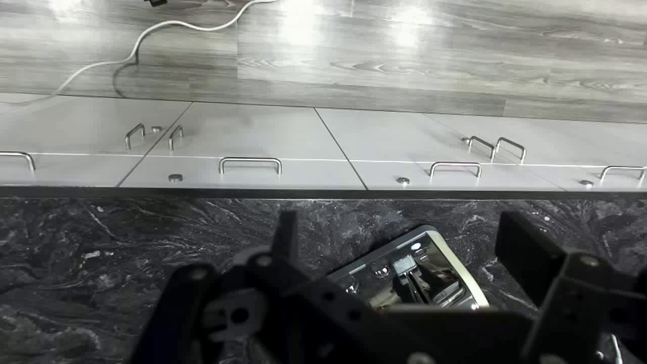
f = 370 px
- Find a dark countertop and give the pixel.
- (126, 242)
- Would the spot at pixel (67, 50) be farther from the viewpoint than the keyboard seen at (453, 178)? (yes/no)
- I don't see the keyboard anywhere in the frame.
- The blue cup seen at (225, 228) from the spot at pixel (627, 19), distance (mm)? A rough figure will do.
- I'd need a view that shows the blue cup, and this one doesn't.
